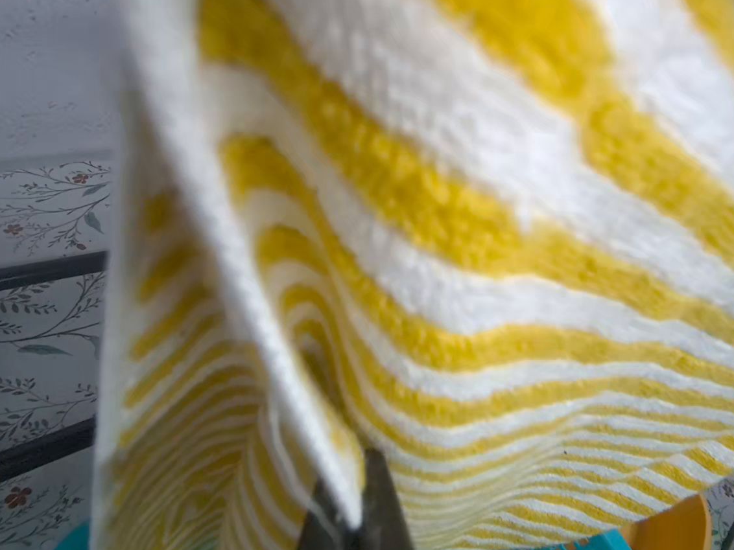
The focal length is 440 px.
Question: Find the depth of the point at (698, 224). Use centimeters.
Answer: Its depth is about 7.3 cm.

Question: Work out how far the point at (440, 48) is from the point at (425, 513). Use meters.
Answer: Looks like 0.107 m.

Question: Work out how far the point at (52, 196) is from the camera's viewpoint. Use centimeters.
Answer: About 47.0 cm.

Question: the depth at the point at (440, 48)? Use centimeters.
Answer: 4.4 cm from the camera.

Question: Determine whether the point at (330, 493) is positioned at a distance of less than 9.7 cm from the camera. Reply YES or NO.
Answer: YES

